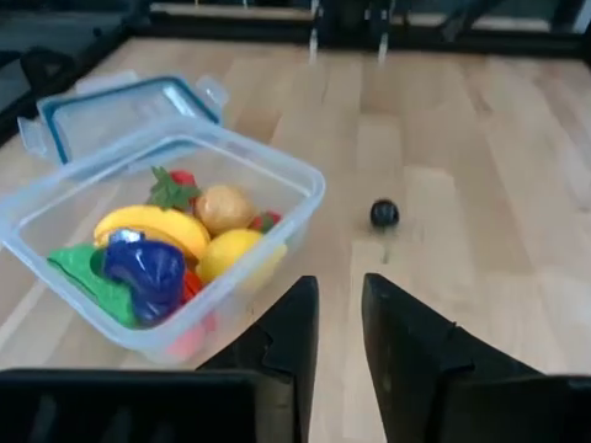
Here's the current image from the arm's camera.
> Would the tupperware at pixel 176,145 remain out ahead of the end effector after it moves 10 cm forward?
yes
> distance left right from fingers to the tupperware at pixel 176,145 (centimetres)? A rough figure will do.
I'd say 12 cm left.
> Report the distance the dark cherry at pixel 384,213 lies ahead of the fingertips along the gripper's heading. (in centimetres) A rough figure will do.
Still 22 cm.
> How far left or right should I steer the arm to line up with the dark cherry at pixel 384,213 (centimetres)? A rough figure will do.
Around 6 cm right.
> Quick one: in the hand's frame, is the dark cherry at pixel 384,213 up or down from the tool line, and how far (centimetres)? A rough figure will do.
Go 5 cm down.
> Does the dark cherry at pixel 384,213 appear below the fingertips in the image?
No.
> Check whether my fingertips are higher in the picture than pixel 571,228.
No.
